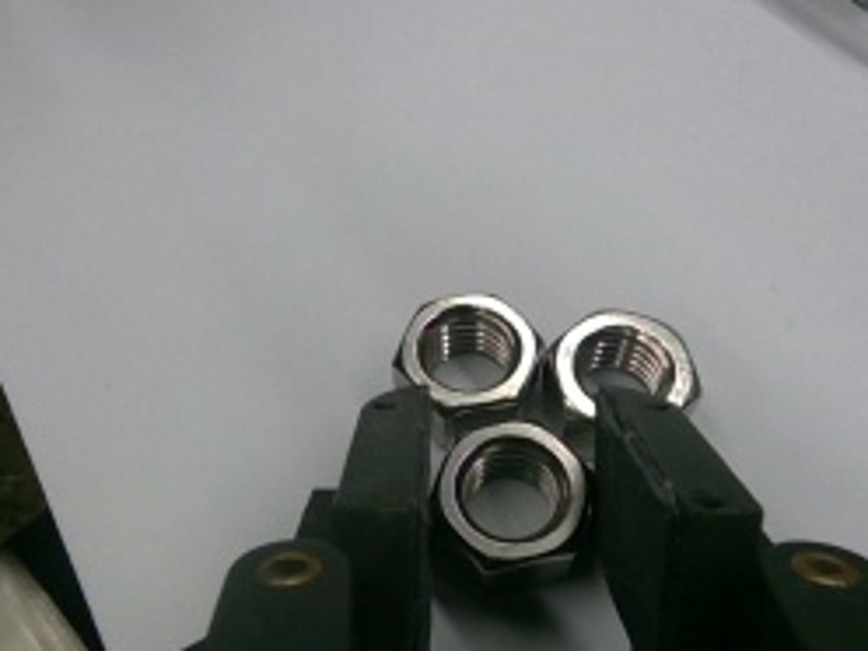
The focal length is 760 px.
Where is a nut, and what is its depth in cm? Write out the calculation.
Pixel: (505, 554)
Edges: (511, 425), (511, 582)
Size in the image = 582 − 425 = 157 px
True size ≈ 2.0 cm
Depth = focal length × true size / size in the image = 760 × 2.0 / 157 = 9.7 cm
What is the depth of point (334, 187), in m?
0.15
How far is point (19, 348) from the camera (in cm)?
13.3
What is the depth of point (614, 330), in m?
0.10
